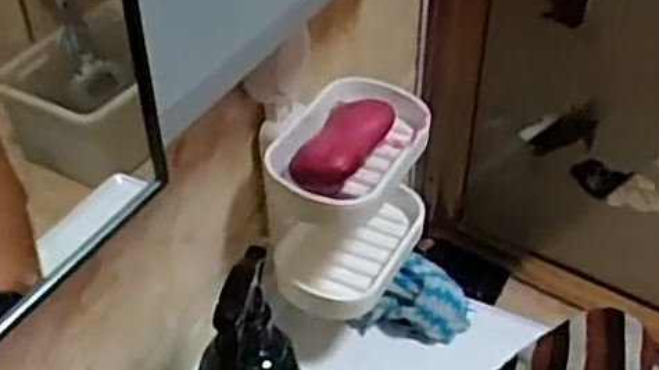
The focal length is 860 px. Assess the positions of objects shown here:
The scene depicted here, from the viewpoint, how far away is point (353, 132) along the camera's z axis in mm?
566

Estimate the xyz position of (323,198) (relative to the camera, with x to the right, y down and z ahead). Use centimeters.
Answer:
(-0.4, 0.9, 54.4)

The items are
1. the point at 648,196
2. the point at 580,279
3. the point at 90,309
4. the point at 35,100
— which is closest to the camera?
the point at 90,309

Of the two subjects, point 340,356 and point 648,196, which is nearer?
point 340,356

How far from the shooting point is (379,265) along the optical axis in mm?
641

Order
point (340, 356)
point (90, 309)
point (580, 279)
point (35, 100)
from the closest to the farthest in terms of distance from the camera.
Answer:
point (90, 309) < point (340, 356) < point (580, 279) < point (35, 100)

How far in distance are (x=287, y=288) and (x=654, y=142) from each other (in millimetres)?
828

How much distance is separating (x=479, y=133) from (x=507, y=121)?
0.186ft

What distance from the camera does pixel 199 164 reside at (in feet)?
1.822

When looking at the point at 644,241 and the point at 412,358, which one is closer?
the point at 412,358

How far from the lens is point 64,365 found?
0.486m

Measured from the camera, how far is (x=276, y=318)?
67.0 cm

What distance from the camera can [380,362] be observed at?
661 millimetres

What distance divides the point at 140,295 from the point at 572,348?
0.309 metres

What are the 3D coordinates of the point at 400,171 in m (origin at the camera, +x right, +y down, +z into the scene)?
(0.048, -0.009, 0.584)

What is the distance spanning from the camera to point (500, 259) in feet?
5.015

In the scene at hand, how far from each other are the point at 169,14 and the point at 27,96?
128.1 centimetres

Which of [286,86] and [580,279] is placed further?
[580,279]

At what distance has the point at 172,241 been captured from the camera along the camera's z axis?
0.557 metres

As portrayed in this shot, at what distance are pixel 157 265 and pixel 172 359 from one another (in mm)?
86

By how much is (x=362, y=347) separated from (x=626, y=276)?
98.2 cm

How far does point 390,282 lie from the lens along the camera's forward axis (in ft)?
2.172

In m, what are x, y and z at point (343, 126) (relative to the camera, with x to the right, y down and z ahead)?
(0.009, -0.038, 0.572)
